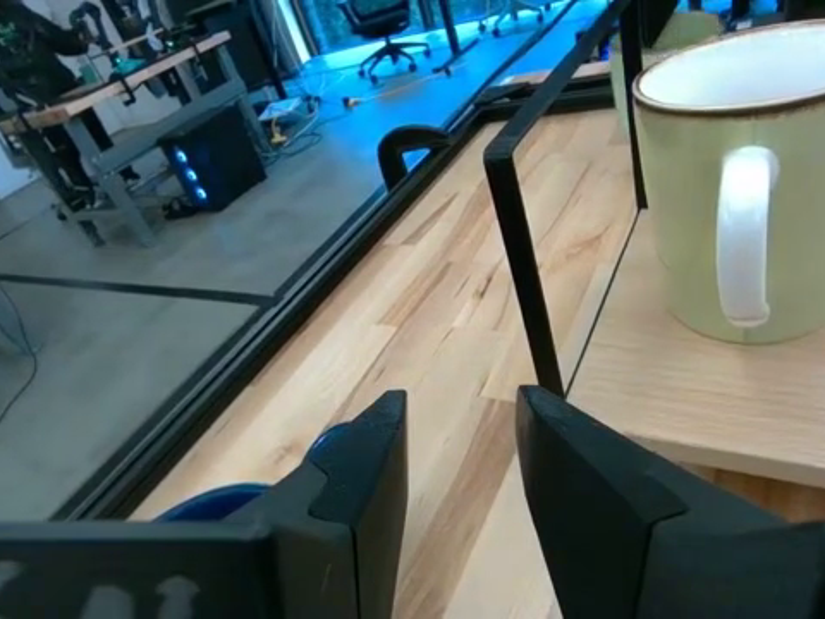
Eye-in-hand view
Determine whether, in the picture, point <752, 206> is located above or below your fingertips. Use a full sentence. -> In the picture, point <752, 206> is above the fingertips.
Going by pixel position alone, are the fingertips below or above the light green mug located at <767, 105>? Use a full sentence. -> In the 2D image, the fingertips are below the light green mug located at <767, 105>.
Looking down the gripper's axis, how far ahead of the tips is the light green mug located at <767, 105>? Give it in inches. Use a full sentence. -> In the gripper's forward direction, the gap from the tips to the light green mug located at <767, 105> measures 4.3 in.
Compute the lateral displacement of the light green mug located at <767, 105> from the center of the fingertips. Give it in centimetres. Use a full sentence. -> Seen from the wrist camera, the light green mug located at <767, 105> is offset from the fingertips by 11.5 cm right.
